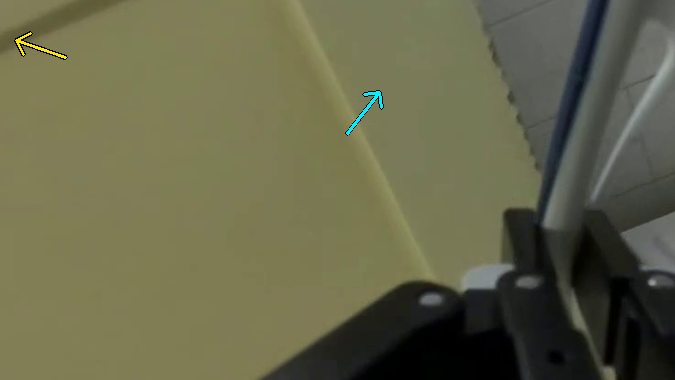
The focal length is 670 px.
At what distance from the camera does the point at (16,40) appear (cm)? Around 29.7 centimeters.
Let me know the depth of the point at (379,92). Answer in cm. Its depth is about 30.4 centimeters.
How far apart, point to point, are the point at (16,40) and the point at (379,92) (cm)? Around 15.0 centimeters, point to point.
